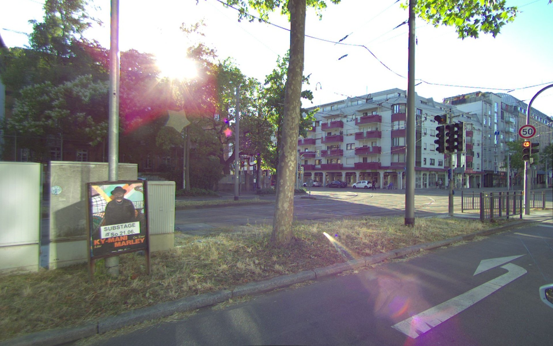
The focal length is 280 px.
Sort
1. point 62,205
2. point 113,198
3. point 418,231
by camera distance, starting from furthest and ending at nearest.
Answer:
point 418,231, point 62,205, point 113,198

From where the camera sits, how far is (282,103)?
524 cm

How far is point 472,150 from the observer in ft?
227

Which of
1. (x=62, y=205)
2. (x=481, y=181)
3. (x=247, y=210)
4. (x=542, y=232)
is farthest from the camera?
(x=481, y=181)

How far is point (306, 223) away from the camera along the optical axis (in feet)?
27.3

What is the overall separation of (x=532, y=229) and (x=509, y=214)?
265 centimetres

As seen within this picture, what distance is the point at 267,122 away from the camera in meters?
28.0

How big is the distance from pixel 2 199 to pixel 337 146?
56.2m

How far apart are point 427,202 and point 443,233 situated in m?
12.0

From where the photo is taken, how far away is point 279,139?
5283 millimetres

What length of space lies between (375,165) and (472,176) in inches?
1351

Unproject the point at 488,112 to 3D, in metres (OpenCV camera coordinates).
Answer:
(55.78, -15.96, 75.34)

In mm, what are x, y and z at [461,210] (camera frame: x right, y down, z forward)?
(8444, 1548, 13108)

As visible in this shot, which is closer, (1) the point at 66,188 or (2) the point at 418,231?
(1) the point at 66,188

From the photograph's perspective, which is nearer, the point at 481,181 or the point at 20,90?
the point at 20,90

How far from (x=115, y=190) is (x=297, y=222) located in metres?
5.72

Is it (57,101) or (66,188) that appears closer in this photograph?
(66,188)

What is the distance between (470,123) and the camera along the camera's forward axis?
223ft

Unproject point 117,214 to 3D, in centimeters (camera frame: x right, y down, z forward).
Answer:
(-200, 47, 351)

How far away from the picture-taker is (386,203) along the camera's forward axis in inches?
669

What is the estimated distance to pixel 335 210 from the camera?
13.3 meters

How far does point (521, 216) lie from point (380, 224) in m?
6.83

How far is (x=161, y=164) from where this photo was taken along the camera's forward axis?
131 feet
